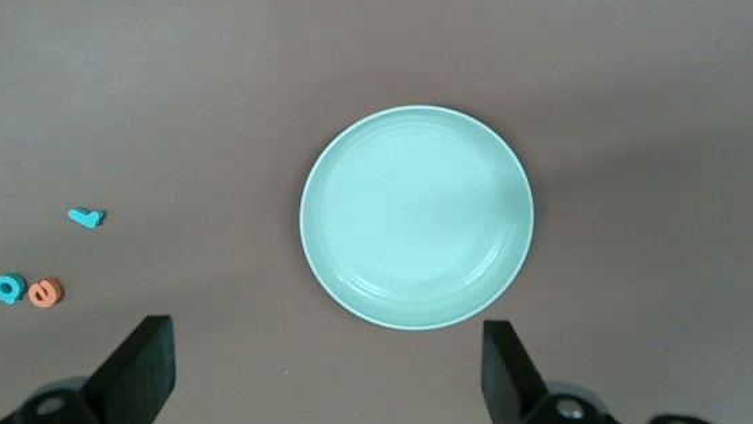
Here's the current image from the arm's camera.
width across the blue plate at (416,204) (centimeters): 19.8
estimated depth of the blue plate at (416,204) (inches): 18.2
